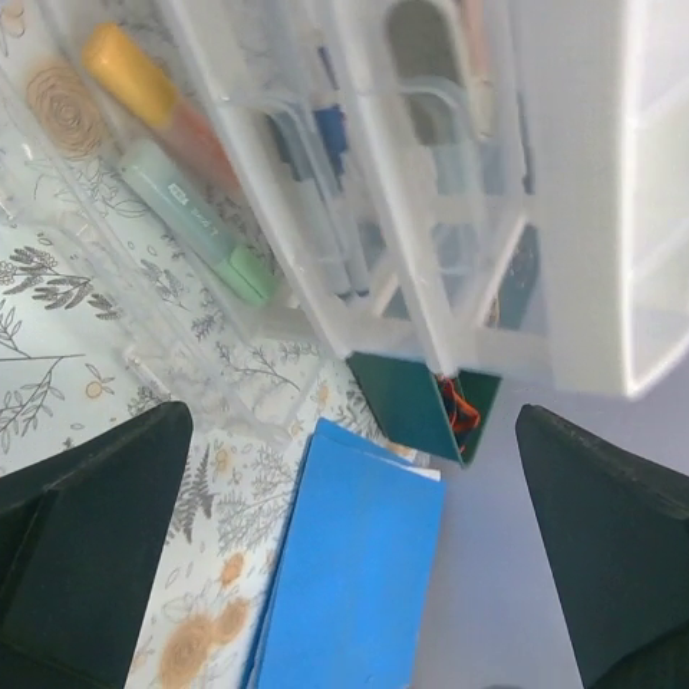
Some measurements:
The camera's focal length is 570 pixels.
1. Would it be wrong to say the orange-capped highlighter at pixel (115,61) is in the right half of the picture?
yes
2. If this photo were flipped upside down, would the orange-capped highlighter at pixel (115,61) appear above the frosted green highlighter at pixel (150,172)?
no
